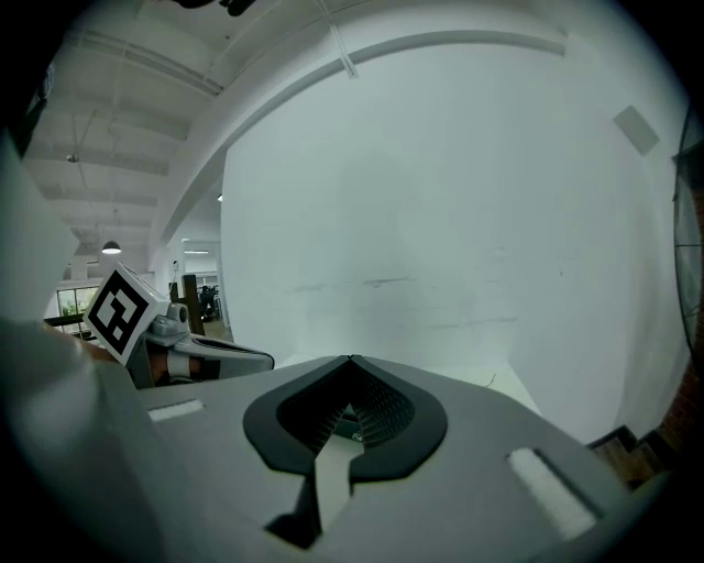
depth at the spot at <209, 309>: 166.3 inches
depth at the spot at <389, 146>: 18.0 inches
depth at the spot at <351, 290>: 21.4 inches
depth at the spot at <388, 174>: 18.5 inches
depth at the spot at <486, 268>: 15.0 inches
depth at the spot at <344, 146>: 20.5 inches
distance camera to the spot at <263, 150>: 27.6 inches
